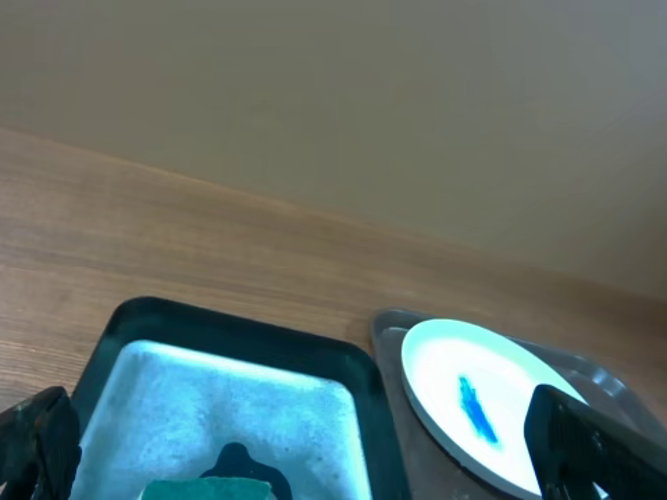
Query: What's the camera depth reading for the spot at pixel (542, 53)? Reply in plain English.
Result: 0.565 m or so.
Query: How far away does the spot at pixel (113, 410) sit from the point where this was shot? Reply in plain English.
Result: About 0.258 m from the camera.
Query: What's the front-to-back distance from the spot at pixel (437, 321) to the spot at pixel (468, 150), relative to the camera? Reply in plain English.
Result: Depth difference is 0.181 m.
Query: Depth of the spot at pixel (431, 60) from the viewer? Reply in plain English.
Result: Close to 0.552 m.
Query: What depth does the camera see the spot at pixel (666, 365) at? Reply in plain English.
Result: I'd estimate 0.601 m.
